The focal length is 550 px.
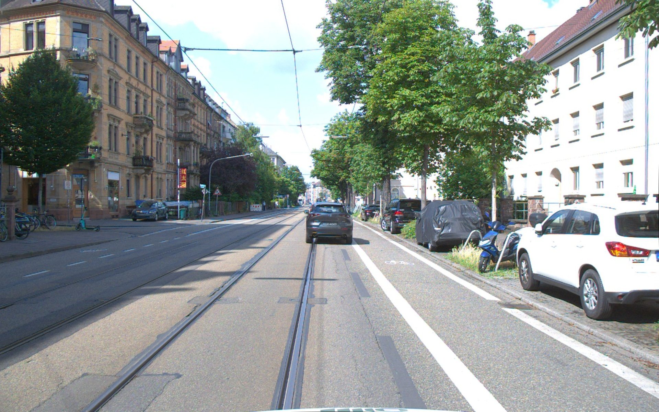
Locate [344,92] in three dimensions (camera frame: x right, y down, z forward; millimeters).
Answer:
(572, -6591, 34730)

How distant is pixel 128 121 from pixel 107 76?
5.97 meters

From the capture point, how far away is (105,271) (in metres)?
12.4

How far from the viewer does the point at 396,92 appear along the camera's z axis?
24.4 m

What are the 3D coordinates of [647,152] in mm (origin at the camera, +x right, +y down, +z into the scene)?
(14013, -2132, 24844)

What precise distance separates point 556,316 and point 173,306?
18.8ft

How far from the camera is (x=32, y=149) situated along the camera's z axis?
29828 mm

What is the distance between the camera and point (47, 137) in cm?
2734

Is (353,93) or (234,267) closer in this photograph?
(234,267)

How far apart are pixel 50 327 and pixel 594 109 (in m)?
29.8

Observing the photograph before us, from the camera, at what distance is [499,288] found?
35.9ft

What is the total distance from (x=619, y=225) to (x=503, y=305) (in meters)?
2.21

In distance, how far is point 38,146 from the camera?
89.4 feet

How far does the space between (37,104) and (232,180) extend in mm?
43119

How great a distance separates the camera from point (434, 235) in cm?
1870

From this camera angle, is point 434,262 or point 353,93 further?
point 353,93

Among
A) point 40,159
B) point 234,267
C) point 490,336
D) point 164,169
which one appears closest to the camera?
point 490,336

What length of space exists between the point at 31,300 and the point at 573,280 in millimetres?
8609

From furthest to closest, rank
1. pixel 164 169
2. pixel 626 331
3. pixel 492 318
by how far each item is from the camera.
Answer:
pixel 164 169, pixel 492 318, pixel 626 331

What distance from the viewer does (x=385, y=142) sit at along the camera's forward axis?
37066 mm

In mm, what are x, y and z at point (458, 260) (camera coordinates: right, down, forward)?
(3410, 1521, 15316)

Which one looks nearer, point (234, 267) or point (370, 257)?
point (234, 267)

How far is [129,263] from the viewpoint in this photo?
45.6 ft
